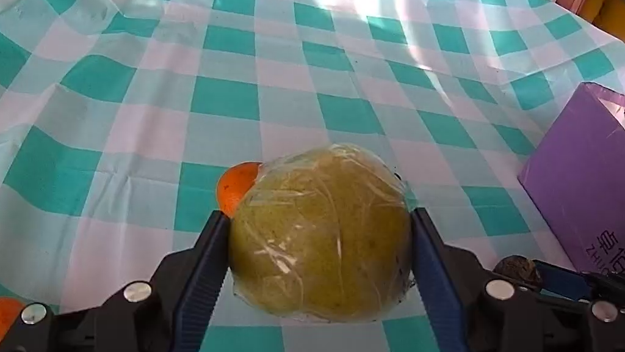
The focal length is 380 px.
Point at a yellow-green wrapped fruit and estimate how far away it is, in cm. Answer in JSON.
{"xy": [318, 233], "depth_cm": 9.9}
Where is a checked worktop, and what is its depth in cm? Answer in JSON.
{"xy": [224, 41], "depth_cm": 40.0}
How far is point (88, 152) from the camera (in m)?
0.218
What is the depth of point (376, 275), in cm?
10.0
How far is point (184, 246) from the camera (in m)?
0.191
